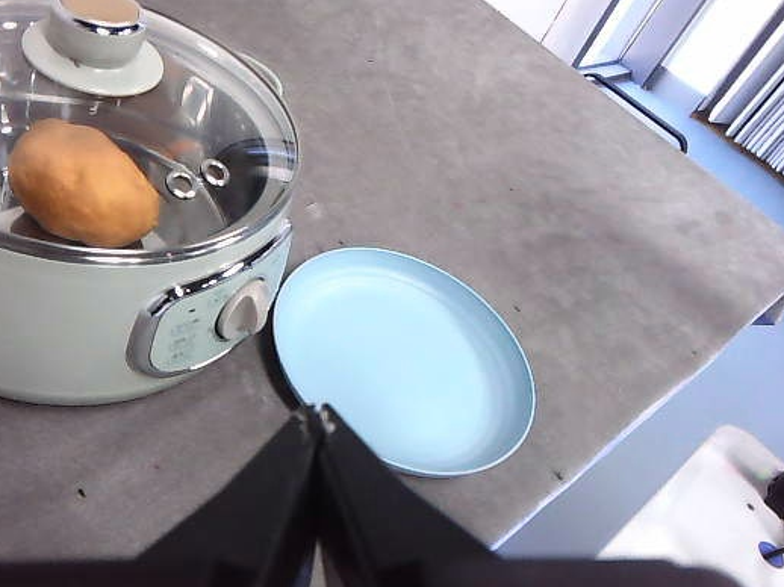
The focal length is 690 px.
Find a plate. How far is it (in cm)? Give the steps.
Location: (386, 339)
Edges: (292, 275), (521, 442)
Apparent span = sqrt((521 - 292)^2 + (442 - 275)^2) = 283 px
True span ≈ 20.0 cm
Depth = focal length * true span / apparent span = 690 * 20.0 / 283 = 48.8 cm
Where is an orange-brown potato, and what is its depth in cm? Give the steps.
Location: (73, 180)
Edges: (27, 134), (134, 241)
Apparent span = sqrt((134 - 27)^2 + (241 - 134)^2) = 151 px
True span ≈ 8.4 cm
Depth = focal length * true span / apparent span = 690 * 8.4 / 151 = 38.4 cm
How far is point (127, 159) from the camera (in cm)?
41.0
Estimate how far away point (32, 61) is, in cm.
34.2
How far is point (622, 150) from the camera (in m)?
0.888
